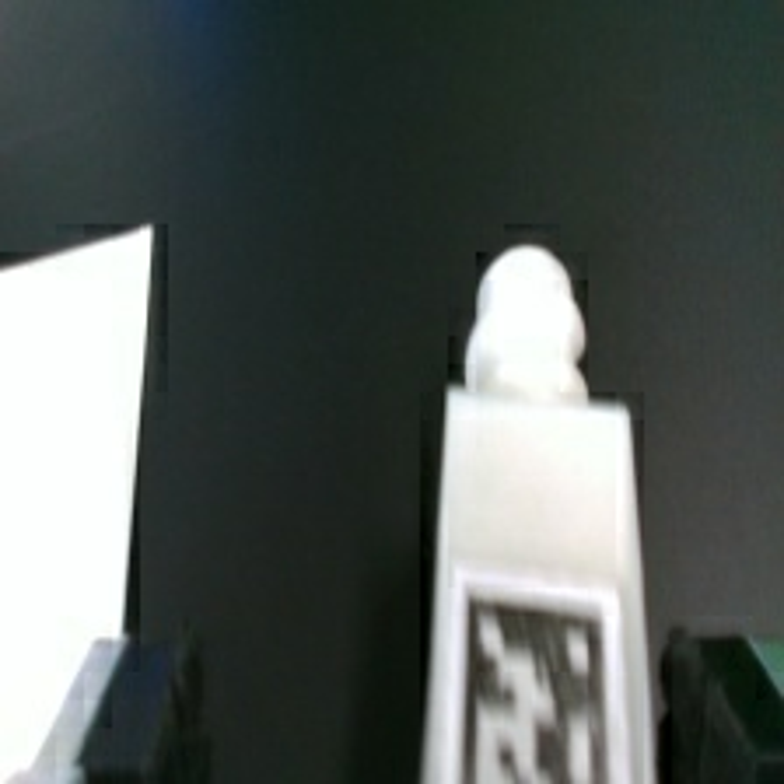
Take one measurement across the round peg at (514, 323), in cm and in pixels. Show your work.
Actual size ≈ 2.1 cm
Edge pixels: (474, 323), (582, 323)
Apparent size = 582 − 474 = 108 px
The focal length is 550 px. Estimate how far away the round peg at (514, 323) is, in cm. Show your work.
Distance from the camera = focal length × actual size ÷ apparent size = 550 × 2.1 ÷ 108 = 10.7 cm
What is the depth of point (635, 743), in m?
0.07
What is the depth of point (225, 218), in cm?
15.7
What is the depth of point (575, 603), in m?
0.08
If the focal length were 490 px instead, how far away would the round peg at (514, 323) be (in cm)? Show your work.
Distance from the camera = focal length × actual size ÷ apparent size = 490 × 2.1 ÷ 108 = 9.5 cm
